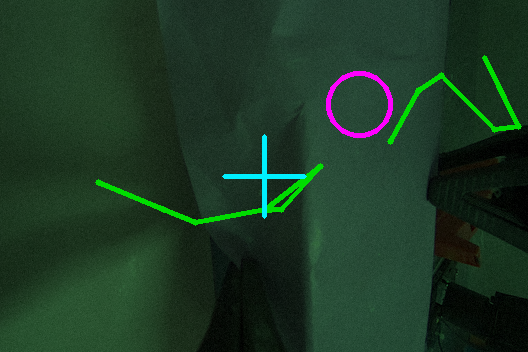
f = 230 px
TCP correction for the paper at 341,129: 3.2 centimetres to the right; 6.0 centimetres up.
